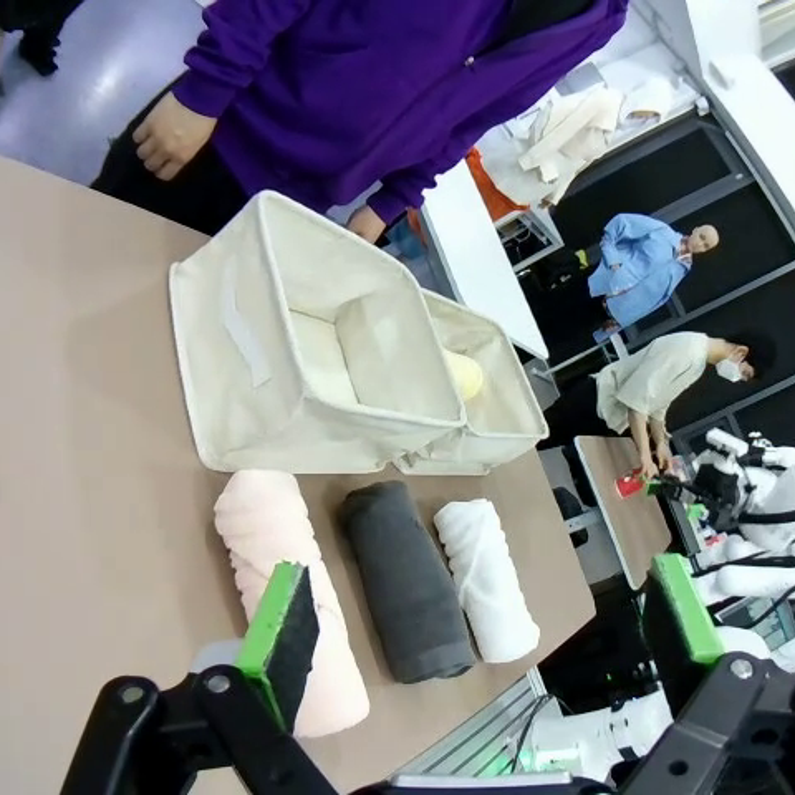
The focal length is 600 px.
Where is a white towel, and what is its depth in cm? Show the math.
Pixel: (487, 573)
Edges: (458, 502), (515, 660)
Apparent span = sqrt((515 - 458)**2 + (660 - 502)**2) = 168 px
Physical span ~ 21.0 cm
Distance from the camera = focal length * physical span / apparent span = 600 * 21.0 / 168 = 75.0 cm
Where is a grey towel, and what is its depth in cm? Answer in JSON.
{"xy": [406, 580], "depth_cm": 56.5}
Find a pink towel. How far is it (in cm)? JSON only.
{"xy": [269, 517], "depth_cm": 44.0}
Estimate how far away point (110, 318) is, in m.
0.445
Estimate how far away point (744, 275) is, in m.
4.038
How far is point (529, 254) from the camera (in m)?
3.416
